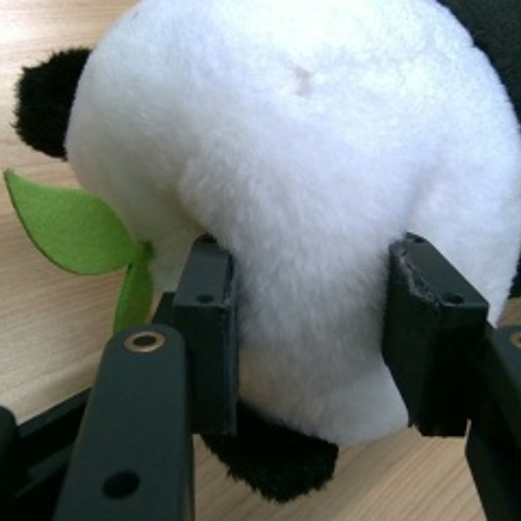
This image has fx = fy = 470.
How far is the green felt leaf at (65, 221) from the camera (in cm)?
11.8
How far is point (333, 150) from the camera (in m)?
0.101
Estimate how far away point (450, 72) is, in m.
0.112
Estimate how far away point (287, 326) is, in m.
0.104
